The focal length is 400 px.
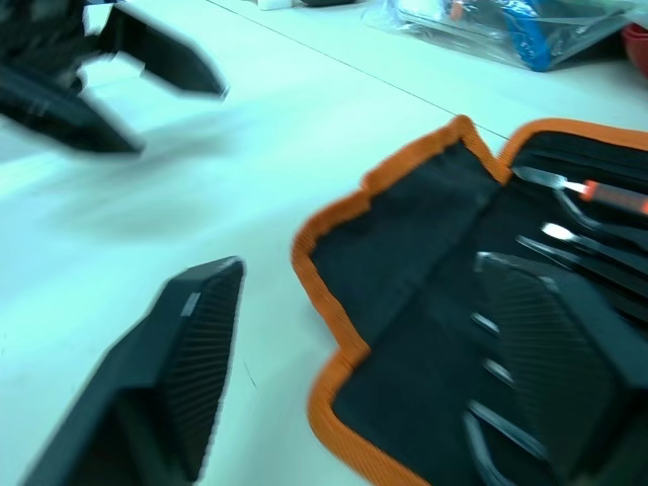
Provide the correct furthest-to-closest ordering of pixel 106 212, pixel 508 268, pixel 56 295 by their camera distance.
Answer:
pixel 106 212
pixel 56 295
pixel 508 268

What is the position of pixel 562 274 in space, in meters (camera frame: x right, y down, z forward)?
(0.046, 0.007, 0.077)

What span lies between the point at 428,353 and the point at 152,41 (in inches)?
8.31

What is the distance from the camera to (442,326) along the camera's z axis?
148 millimetres

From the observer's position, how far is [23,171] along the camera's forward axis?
255mm

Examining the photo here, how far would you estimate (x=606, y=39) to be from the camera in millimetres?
346

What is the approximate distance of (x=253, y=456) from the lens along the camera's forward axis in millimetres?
126

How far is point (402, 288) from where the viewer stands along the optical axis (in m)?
0.158

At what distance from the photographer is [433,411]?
0.410 feet

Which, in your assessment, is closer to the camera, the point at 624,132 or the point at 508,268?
the point at 508,268

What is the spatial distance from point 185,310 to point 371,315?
90 mm

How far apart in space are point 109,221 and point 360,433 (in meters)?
0.174

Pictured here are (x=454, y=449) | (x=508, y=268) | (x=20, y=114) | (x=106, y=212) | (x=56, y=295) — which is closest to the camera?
(x=508, y=268)

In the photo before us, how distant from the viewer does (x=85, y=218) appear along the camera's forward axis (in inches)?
8.66

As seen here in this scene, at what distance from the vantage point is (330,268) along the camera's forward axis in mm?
152

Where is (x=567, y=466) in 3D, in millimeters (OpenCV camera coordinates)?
(44, 41, 71)

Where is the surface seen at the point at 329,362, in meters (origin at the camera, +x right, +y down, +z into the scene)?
(0.002, 0.042, 0.136)

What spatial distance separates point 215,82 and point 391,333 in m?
0.164

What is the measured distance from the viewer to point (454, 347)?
141mm

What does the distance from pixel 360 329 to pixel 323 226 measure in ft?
0.136

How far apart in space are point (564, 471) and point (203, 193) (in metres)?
0.209

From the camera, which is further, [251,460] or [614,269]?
[614,269]

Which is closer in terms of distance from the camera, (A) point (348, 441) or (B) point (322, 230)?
(A) point (348, 441)
